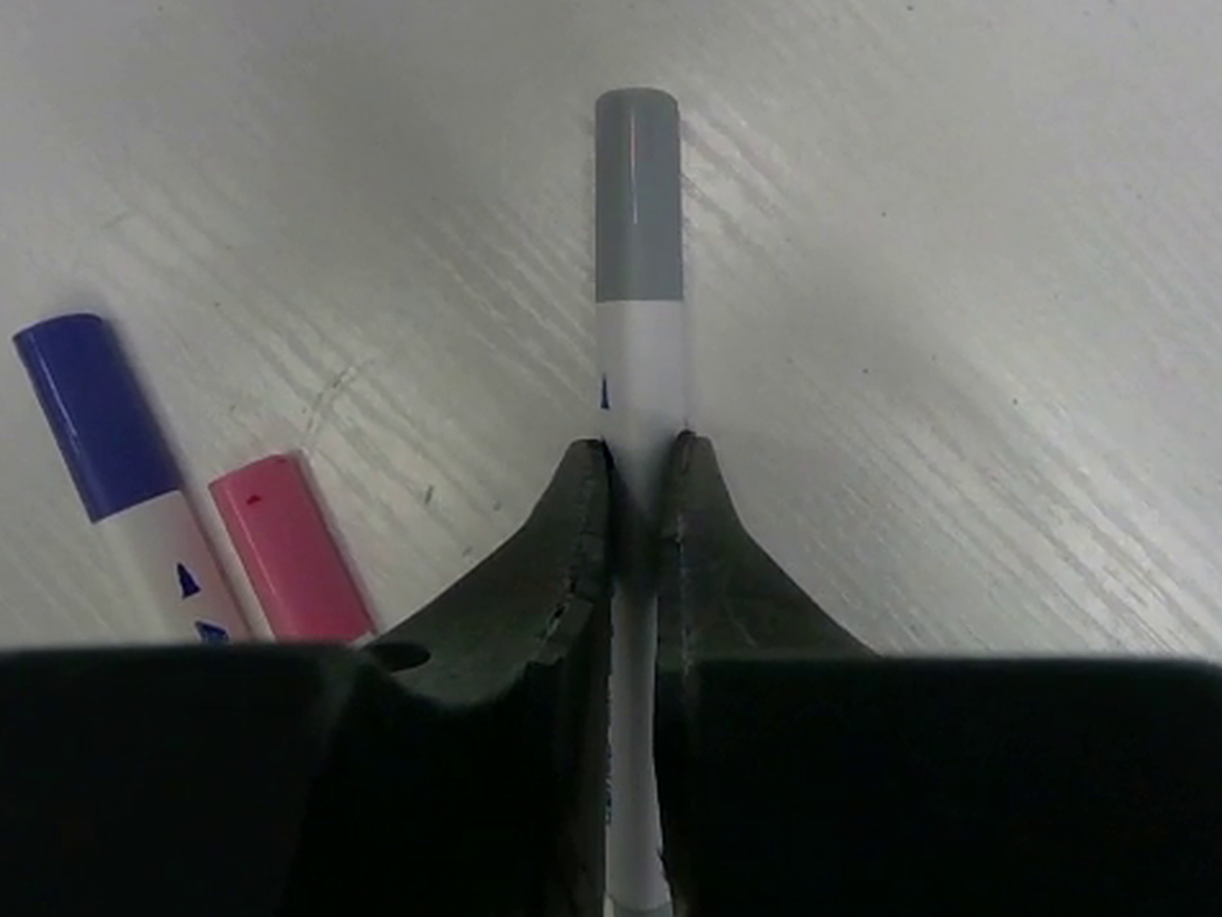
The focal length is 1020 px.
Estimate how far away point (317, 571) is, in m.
0.148
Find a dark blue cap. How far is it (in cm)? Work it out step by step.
Pixel: (98, 414)
Endpoints: (57, 316), (137, 504)
Size in pixels = √((137 - 57)² + (504 - 316)²) = 204 px
True size ≈ 3.0 cm
Distance = focal length × true size / size in pixels = 1020 × 3.0 / 204 = 15.0 cm
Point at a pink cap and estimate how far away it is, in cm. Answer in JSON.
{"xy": [304, 584], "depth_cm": 14.7}
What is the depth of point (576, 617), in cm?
8.3
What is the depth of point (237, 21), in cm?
15.3
